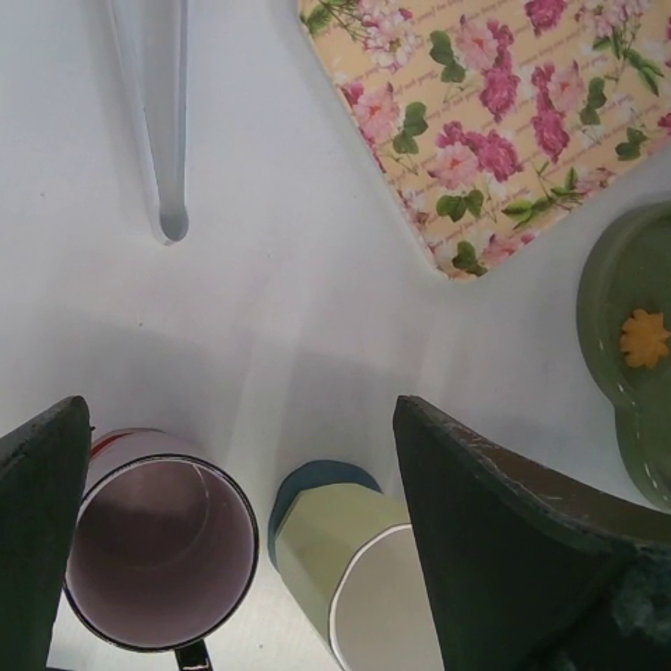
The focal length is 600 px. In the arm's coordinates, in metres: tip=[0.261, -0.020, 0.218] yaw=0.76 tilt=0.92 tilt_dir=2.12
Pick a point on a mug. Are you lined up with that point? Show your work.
Mug: pixel (165, 537)
Where the gripper would land if lowered straight down: (151, 372)
Offset right in the image ≈ 0.007 m
Offset up in the image ≈ -0.094 m
Image right, in the arm's axes = (cos(yaw), sin(yaw)) = (cos(0.76), sin(0.76)) = (0.725, 0.689)
Image up, in the arm's axes = (-sin(yaw), cos(yaw)) = (-0.689, 0.725)
Move = offset right × image right + offset up × image up = 0.007 × (0.725, 0.689) + (-0.094) × (-0.689, 0.725) = (0.070, -0.063) m
Goal = tip + move = (0.261, -0.020) + (0.070, -0.063) = (0.331, -0.083) m
Length of the move = √(0.070² + (-0.063)²) = 0.094 m
Lined up (within 0.02 m)? 0.094 ≥ 0.02, so no
